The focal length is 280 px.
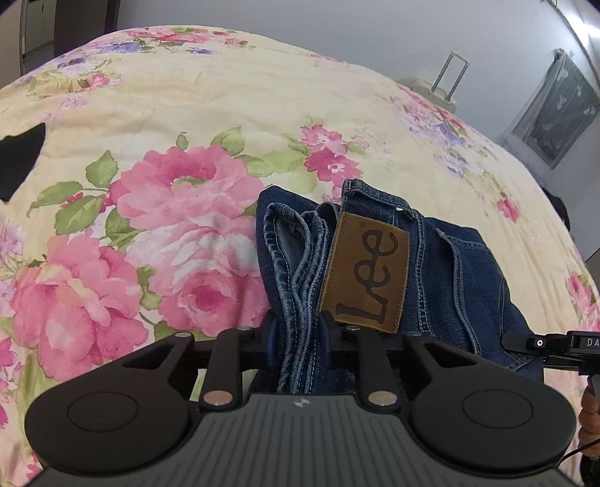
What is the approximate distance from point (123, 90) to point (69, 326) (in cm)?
34.4

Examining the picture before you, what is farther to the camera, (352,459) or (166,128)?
(166,128)

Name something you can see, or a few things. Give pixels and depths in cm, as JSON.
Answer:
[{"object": "jeans", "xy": [375, 270], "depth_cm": 17.1}, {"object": "floral bedspread", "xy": [180, 210], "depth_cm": 21.7}]

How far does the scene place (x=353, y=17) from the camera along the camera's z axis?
1.325 meters

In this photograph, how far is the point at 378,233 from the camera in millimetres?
183

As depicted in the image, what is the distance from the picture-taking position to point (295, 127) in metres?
0.351

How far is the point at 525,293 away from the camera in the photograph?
0.319 meters

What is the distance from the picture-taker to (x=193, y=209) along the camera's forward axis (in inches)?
8.69

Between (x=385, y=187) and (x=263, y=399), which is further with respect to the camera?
(x=385, y=187)

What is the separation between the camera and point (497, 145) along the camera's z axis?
84.7 centimetres

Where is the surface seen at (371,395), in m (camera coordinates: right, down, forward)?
(0.017, 0.036, 0.061)

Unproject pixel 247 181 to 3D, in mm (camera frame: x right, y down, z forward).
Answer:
(-51, -67, 263)

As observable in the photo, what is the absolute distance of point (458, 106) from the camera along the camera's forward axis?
5.526 ft

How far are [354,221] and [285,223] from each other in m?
0.047

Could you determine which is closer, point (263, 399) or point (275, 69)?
point (263, 399)

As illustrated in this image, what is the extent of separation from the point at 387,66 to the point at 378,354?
2.065 metres

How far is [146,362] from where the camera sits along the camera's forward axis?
0.075 meters

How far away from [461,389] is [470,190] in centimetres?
50.3
